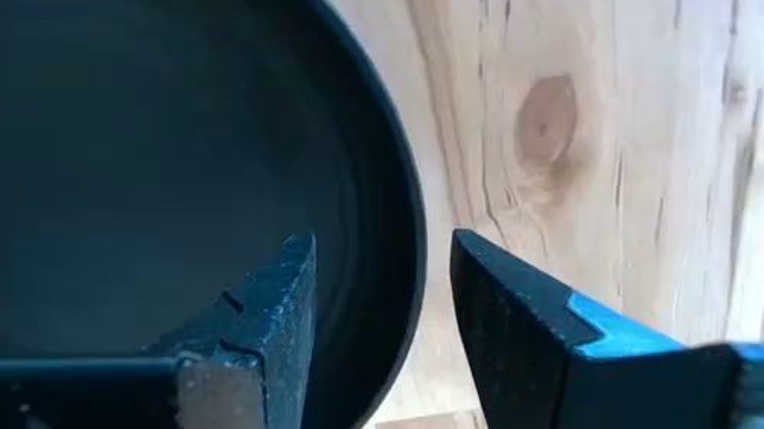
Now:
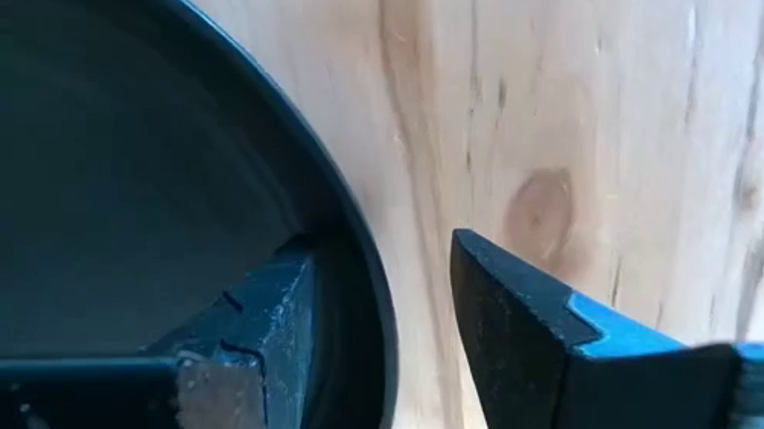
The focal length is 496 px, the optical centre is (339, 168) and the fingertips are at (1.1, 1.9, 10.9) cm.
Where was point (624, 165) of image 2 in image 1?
[621, 69]
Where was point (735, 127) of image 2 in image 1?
[720, 28]
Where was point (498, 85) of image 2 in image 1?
[504, 1]
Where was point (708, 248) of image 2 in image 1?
[702, 145]
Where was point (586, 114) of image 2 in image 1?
[584, 24]
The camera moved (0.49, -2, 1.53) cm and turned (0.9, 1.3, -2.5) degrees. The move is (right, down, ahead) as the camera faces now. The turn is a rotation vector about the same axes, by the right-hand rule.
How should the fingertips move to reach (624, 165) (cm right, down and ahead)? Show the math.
In image 1: (621, 69)
Lens distortion: small
With the camera's turn undone = (621, 69) rotated by (-0.9, -1.3, 2.5) degrees = (609, 90)
Shift in y = 90 - 165 = -75 px
Pixels from centre = 90 - 168 = -78 px
Depth = (focal length * move down - pixels from centre * move ahead) / shift = (496 * (-2) - (-78) * 1.53) / (-75) = (-992 - (-119.34)) / (-75) = -872.66 / (-75) = 11.6 cm
Right of the camera = (x - centre x) * depth / focal length = (624 - 339) * 11.6 / 496 = 6.7 cm
Down from the camera = (y - centre y) * depth / focal length = (165 - 168) * 11.6 / 496 = -0.1 cm
Offset = (right, down, depth) - fingertips = (6.7, -0.1, 11.6) - (1.1, 1.9, 10.9) = (5.6, -2.0, 0.7) cm
Between the fingers? no
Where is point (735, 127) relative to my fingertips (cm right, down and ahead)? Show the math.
In image 1: (720, 28)
Lens distortion: small
With the camera's turn undone = (720, 28) rotated by (-0.9, -1.3, 2.5) degrees = (706, 55)
Shift in y = 55 - 127 = -72 px
Pixels from centre = 55 - 168 = -113 px
Depth = (focal length * move down - pixels from centre * move ahead) / shift = (496 * (-2) - (-113) * 1.53) / (-72) = (-992 - (-172.89)) / (-72) = -819.11 / (-72) = 11.4 cm
Right of the camera = (x - centre x) * depth / focal length = (735 - 339) * 11.4 / 496 = 9.1 cm
Down from the camera = (y - centre y) * depth / focal length = (127 - 168) * 11.4 / 496 = -0.9 cm
Offset = (right, down, depth) - fingertips = (9.1, -0.9, 11.4) - (1.1, 1.9, 10.9) = (8.0, -2.8, 0.5) cm
Between the fingers? no
